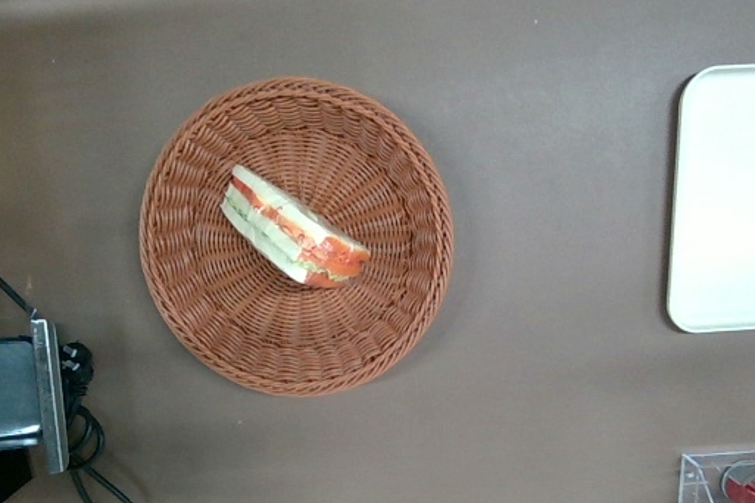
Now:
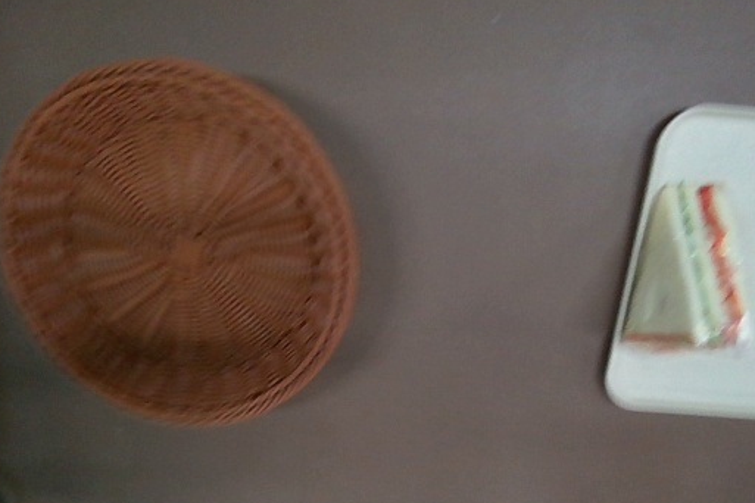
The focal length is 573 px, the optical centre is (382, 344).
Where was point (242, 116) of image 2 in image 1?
[343, 119]
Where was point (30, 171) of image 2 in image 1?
[168, 185]
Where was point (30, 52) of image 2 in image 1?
[154, 93]
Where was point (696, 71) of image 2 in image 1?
[702, 42]
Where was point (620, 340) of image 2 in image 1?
[675, 274]
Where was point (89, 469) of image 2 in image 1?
[213, 464]
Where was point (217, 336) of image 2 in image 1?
[327, 316]
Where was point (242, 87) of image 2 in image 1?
[346, 93]
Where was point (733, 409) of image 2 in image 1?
out of view
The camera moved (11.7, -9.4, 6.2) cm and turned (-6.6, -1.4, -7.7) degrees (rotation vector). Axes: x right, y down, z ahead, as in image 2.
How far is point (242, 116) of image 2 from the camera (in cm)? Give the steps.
Same point in image 1: (343, 119)
Lens distortion: small
Without the rotation = (343, 119) rotated by (6.6, 1.4, 7.7) degrees = (392, 37)
Disparity in x = 392 − 242 = 150 px
Pixels from centre = 392 − 382 = 10 px
Depth = (focal length × move right − pixels from centre × move ahead) ÷ disparity = (573 × 11.7 − 10 × 6.2) ÷ 150 = (6704.1 − 62) ÷ 150 = 6642.1 ÷ 150 = 44.3 cm
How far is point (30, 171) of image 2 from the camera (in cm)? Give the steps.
Same point in image 1: (168, 185)
Lens distortion: small
Without the rotation = (168, 185) rotated by (6.6, 1.4, 7.7) degrees = (203, 85)
Disparity in x = 203 − 30 = 173 px
Pixels from centre = 203 − 382 = -179 px
Depth = (focal length × move right − pixels from centre × move ahead) ÷ disparity = (573 × 11.7 − (-179) × 6.2) ÷ 173 = (6704.1 − (-1109.8)) ÷ 173 = 7813.9 ÷ 173 = 45.2 cm
